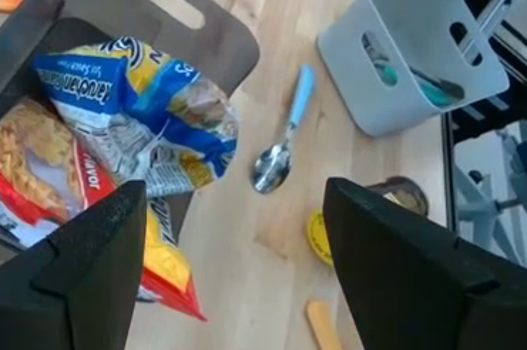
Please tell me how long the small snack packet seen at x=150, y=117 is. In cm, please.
around 9.9 cm

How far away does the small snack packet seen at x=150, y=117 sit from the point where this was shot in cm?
around 22.5 cm

